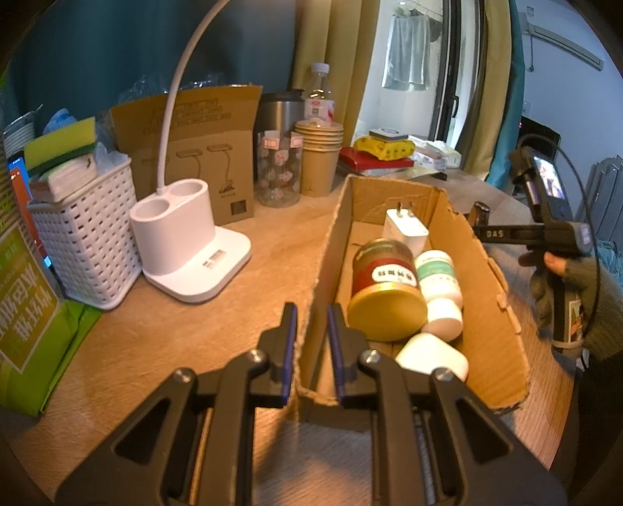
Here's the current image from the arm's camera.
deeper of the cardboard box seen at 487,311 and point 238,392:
The cardboard box seen at 487,311.
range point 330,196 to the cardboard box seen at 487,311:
0.296 m.
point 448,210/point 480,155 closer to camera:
Point 448,210.
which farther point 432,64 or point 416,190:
Point 432,64.
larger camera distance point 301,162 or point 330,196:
Point 330,196.
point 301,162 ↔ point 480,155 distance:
1.109 m.
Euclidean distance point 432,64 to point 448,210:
1.816 m.
